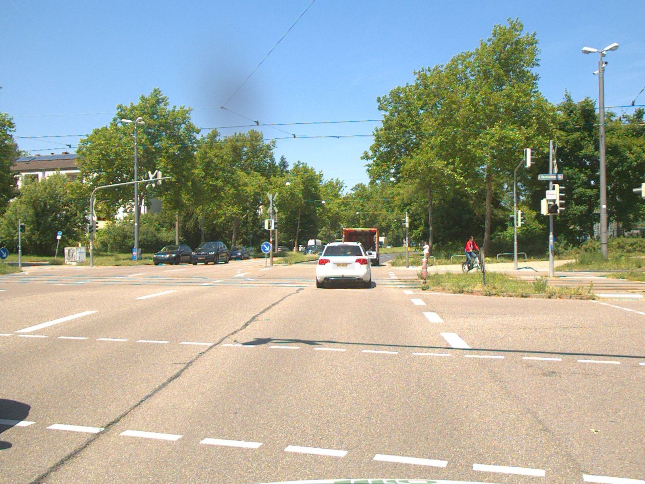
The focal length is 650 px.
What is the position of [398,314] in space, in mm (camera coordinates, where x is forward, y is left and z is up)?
(12766, -1501, -1356)

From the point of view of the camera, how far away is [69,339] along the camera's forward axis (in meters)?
10.2

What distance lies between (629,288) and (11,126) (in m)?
48.1

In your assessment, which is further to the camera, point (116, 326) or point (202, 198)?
point (202, 198)

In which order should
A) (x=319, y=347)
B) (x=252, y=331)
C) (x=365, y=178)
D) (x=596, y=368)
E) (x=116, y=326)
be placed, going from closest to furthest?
(x=596, y=368) < (x=319, y=347) < (x=252, y=331) < (x=116, y=326) < (x=365, y=178)

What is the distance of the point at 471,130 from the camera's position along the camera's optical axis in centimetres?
4229

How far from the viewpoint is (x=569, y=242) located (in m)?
45.4

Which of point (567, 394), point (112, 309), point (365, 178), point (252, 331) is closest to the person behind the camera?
point (567, 394)

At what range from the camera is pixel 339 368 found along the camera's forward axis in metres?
7.67

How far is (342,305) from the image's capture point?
14508mm

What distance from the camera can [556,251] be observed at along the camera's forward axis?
4540 centimetres

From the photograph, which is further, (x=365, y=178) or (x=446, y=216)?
(x=446, y=216)

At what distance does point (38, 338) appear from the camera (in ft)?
33.7

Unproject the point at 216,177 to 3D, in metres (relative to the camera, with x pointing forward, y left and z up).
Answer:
(68.44, 11.06, 6.43)

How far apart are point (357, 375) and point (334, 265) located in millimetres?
12177

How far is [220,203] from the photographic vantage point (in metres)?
74.4

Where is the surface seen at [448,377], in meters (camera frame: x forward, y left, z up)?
(7.21, -1.41, -1.44)

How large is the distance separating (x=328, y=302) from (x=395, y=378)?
8318 millimetres

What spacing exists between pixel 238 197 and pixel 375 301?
214 feet

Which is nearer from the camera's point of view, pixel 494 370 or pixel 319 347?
pixel 494 370

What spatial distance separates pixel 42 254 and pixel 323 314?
67017 millimetres

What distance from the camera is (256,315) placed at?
42.5 ft

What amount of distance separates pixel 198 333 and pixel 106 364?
238 cm
